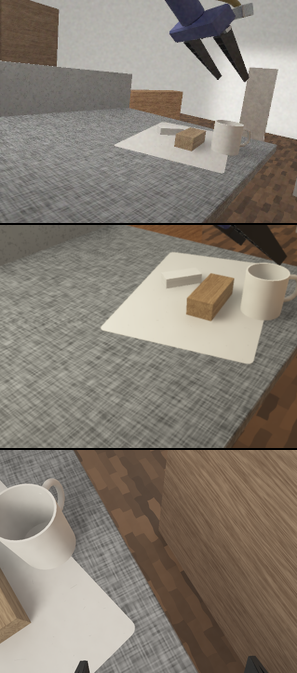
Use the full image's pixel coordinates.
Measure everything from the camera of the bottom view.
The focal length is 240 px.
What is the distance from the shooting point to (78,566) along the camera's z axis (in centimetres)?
36.6

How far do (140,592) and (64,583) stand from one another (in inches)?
4.51

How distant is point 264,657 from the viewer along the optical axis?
0.79 m

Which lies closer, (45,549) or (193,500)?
(45,549)

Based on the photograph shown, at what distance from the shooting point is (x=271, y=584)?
0.58 metres

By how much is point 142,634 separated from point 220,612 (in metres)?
0.71

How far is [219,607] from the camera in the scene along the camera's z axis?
0.95 meters

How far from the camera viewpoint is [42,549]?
308 millimetres

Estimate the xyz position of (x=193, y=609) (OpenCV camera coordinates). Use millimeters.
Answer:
(205, 216, 1080)

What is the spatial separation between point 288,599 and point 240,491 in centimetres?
27.3

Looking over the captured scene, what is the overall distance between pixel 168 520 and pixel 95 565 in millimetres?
708

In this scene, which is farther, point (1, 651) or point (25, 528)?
point (25, 528)

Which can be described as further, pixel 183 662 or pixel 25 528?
pixel 25 528

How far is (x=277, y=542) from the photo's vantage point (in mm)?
504

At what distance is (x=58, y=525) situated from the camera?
1.002 feet

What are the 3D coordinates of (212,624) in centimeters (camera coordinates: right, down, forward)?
(28.3, 27.7, 105.7)

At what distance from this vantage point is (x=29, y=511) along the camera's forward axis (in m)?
0.35
